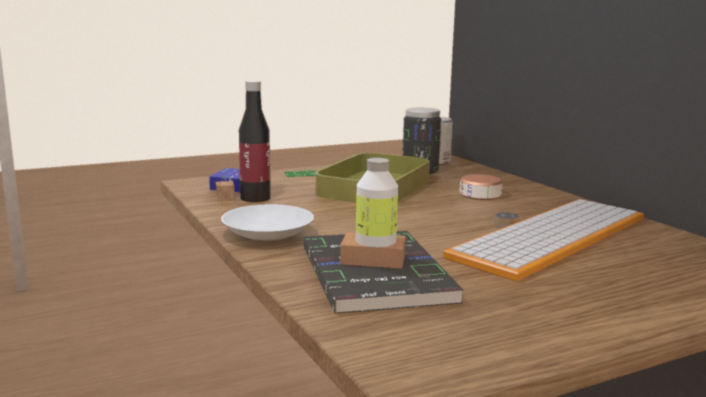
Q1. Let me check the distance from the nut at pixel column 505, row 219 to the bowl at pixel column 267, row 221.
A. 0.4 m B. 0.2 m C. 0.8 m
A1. A. 0.4 m

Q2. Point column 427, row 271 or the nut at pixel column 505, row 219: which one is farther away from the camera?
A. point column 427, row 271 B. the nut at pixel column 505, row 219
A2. B. the nut at pixel column 505, row 219

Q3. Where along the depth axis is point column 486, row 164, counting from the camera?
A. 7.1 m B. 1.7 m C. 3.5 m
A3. B. 1.7 m

